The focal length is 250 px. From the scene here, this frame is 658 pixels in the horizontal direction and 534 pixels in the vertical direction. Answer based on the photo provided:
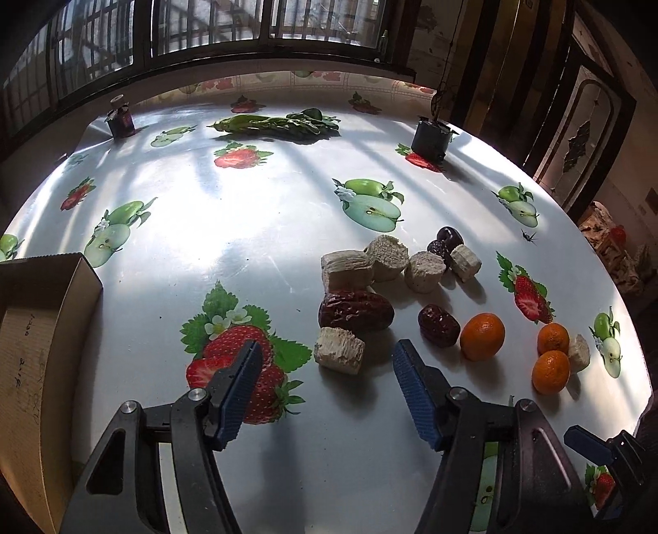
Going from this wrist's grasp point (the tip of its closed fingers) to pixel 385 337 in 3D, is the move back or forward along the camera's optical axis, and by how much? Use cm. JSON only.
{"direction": "forward", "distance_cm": 2.4}

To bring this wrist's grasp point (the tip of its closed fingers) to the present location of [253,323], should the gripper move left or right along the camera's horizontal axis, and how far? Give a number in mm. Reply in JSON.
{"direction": "left", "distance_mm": 45}

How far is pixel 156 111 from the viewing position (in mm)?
387

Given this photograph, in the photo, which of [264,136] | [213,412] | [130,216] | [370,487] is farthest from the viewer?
[264,136]

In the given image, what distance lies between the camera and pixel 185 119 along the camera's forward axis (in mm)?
380

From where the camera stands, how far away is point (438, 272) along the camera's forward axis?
0.544 feet

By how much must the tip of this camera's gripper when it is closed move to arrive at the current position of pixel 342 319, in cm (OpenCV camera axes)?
(0.8, -1.2, 0.4)

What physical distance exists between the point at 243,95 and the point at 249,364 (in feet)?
1.878

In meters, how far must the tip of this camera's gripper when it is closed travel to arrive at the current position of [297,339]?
0.024

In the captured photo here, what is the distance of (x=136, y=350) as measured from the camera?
123 mm

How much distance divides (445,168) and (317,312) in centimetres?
32.5

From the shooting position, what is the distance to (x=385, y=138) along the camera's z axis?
1.235ft

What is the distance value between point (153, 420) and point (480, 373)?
0.186m

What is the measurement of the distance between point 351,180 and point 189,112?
1.425 ft

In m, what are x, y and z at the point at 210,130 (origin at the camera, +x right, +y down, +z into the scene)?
(-0.195, -0.244, 0.336)

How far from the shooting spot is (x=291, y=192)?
23.5cm

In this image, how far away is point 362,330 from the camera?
139 millimetres

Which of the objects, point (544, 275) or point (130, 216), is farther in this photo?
point (544, 275)

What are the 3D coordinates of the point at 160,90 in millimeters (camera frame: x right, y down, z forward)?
(-752, -837, 705)

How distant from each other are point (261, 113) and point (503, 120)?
49.52 inches

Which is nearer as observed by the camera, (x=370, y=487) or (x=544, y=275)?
(x=370, y=487)

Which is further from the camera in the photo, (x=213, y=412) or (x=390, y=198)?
(x=390, y=198)

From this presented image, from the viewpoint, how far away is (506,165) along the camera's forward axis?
1.120 ft

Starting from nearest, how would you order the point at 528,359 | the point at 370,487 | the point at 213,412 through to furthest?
the point at 213,412, the point at 370,487, the point at 528,359

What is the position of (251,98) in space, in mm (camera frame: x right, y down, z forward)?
(-167, -393, 436)

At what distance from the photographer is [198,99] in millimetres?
409

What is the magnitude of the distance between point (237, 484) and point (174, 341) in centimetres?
9.2
